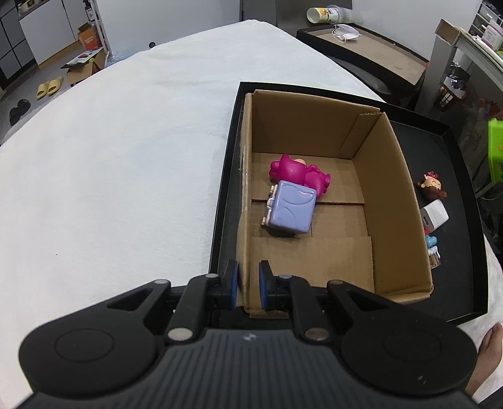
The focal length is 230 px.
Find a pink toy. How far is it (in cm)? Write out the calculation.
Pixel: (287, 169)
Edges: (271, 162), (328, 186)
Size in pixels = sqrt((328 - 271)^2 + (186 - 162)^2) = 62 px
True size: about 6.8 cm
Depth = focal length * true size / size in pixels = 230 * 6.8 / 62 = 25.2 cm
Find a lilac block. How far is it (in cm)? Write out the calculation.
Pixel: (290, 203)
Edges: (284, 230), (296, 184)
Size in pixels = sqrt((296 - 284)^2 + (230 - 184)^2) = 48 px
True size: about 4.5 cm
Depth = focal length * true size / size in pixels = 230 * 4.5 / 48 = 21.6 cm
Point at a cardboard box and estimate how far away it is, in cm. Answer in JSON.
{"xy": [364, 239], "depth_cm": 24.2}
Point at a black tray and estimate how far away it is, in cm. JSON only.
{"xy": [428, 138], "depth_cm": 33.3}
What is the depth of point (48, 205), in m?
0.265
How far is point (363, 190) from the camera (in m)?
0.264
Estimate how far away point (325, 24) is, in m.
0.595
